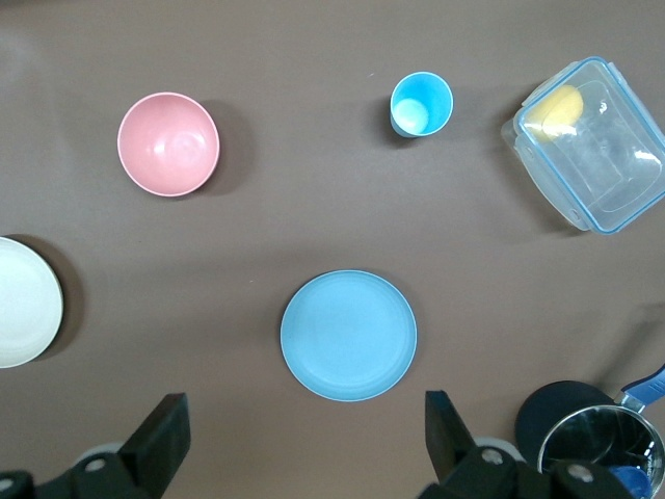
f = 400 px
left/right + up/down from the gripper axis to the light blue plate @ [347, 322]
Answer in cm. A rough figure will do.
right by 3 centimeters, down by 10 centimeters
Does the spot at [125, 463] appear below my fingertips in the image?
yes
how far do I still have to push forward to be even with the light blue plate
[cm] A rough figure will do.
about 44 centimeters
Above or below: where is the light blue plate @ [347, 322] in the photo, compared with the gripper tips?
above
